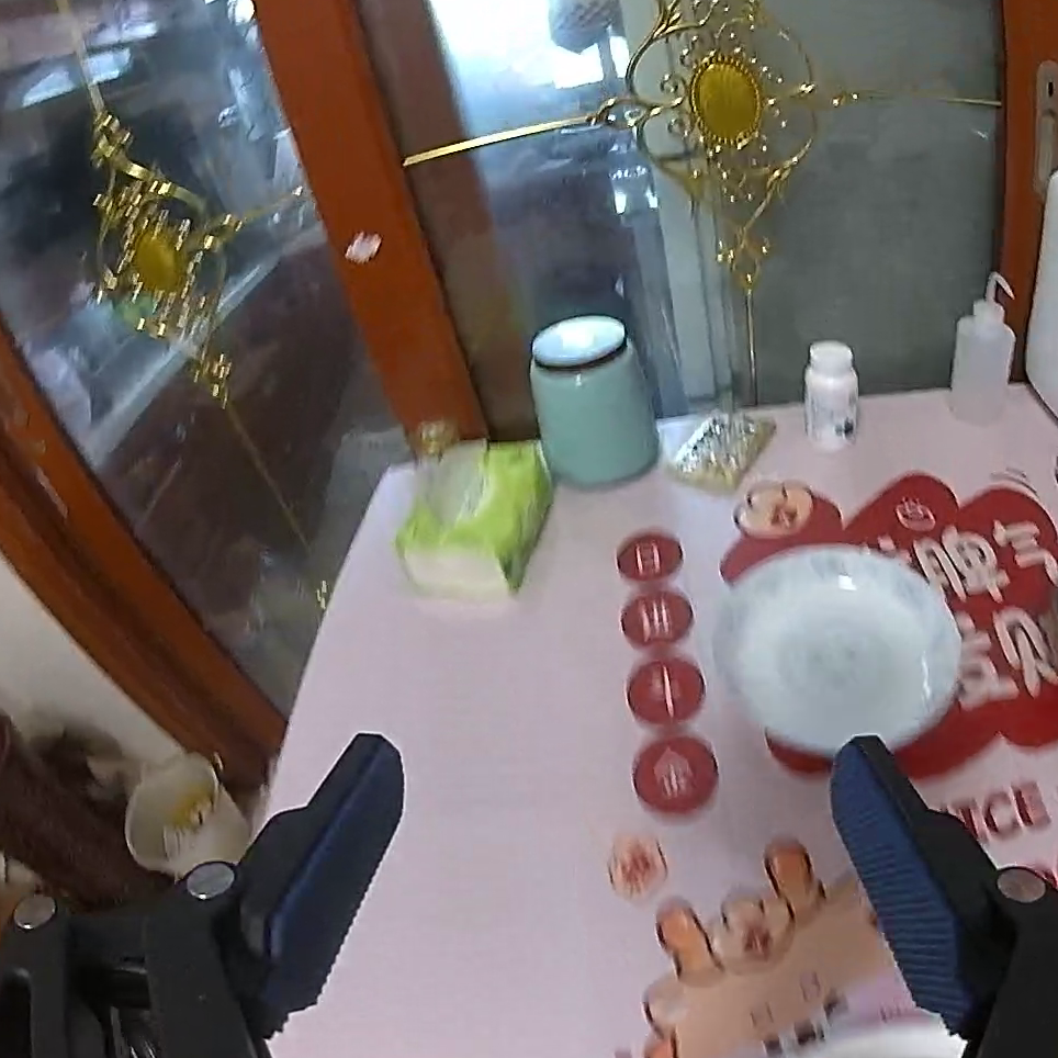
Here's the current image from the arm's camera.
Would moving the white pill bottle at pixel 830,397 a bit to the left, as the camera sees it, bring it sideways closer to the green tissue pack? Yes
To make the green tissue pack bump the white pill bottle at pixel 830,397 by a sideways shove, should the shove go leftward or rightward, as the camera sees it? Rightward
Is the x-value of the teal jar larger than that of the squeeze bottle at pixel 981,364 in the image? No
